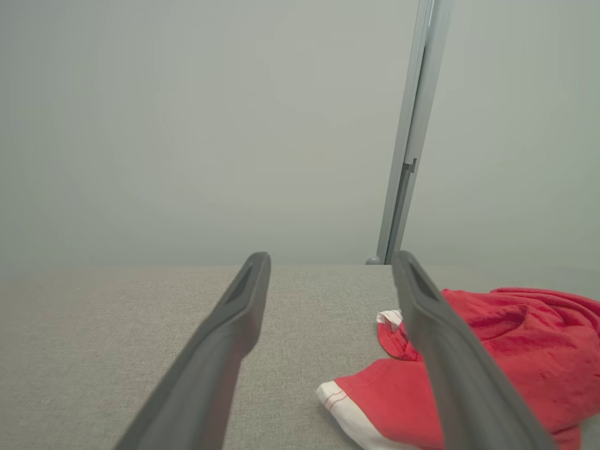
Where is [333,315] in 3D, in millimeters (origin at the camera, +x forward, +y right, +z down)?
(342, 38, 102)

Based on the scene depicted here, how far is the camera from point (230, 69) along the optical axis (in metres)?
0.611

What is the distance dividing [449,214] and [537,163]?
0.266 m

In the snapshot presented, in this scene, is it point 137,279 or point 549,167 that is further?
point 549,167

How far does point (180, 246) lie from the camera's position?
2.394 ft

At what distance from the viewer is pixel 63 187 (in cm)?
65.7

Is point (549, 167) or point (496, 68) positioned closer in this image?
point (496, 68)

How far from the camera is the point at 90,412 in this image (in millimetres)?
228

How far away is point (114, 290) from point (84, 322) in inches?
2.62

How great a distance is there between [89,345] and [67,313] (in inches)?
2.92

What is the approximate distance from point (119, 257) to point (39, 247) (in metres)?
0.158

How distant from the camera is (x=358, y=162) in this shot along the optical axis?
69.9 centimetres

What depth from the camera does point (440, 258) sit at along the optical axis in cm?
81.7

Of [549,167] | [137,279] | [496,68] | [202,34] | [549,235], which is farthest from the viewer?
[549,235]

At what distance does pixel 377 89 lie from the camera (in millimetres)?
647

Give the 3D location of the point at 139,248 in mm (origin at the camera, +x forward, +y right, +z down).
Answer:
(720, -354, 53)

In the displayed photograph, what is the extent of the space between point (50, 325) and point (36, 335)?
16mm

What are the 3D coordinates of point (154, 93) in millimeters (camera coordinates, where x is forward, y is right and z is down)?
(614, -272, -247)

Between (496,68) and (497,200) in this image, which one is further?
(497,200)

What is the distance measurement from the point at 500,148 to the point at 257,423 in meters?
0.806

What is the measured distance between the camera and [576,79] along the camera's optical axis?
66.7 centimetres

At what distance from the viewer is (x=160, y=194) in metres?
0.684

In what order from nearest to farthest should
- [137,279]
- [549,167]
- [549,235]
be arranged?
1. [137,279]
2. [549,167]
3. [549,235]
